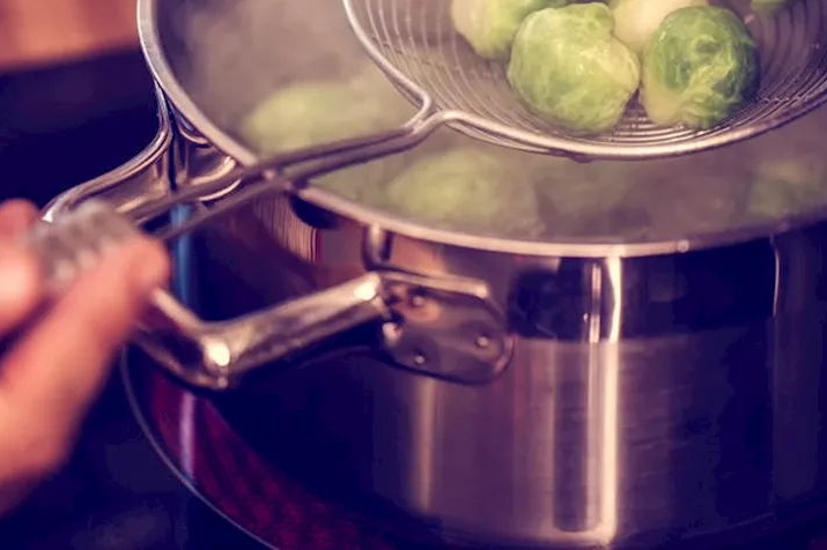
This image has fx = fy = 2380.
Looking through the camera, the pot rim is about 47.8 centimeters away.
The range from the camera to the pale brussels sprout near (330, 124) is 60.9 centimeters.
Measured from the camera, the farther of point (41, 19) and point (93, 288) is point (41, 19).
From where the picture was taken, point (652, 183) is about 59.0 centimeters away.
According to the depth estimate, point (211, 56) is 63.1 centimeters from the camera.
